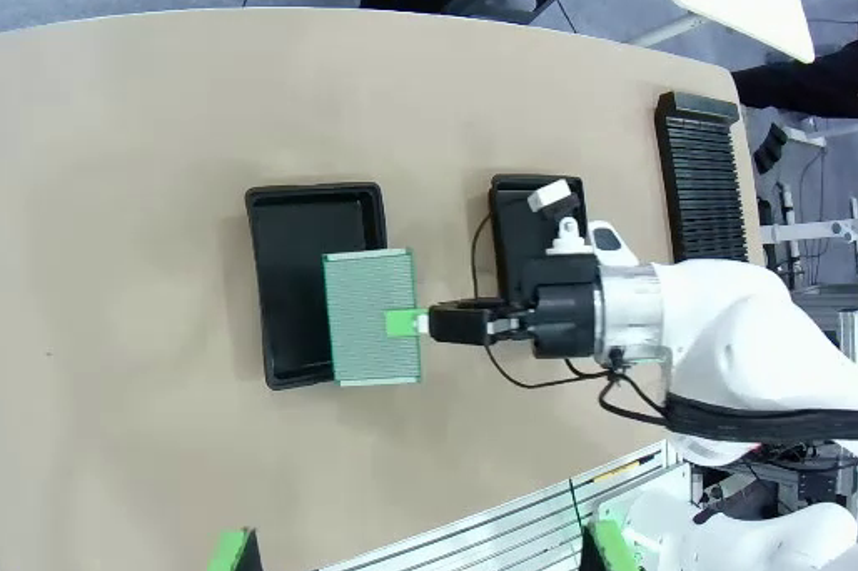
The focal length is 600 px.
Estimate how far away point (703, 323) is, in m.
0.45
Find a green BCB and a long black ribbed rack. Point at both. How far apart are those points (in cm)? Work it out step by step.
Green BCB: pixel (371, 314), depth: about 52.6 cm
Long black ribbed rack: pixel (701, 171), depth: about 83.5 cm
Gap in the image plane: about 53.9 cm
Depth gap = 83.5 - 52.6 = 30.9 cm
Straight-line distance = sqrt(gap in the image plane^2 + depth gap^2) = sqrt(53.9^2 + 30.9^2) = 62.1 cm
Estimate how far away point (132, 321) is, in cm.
51.6
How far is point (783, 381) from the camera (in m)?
0.37
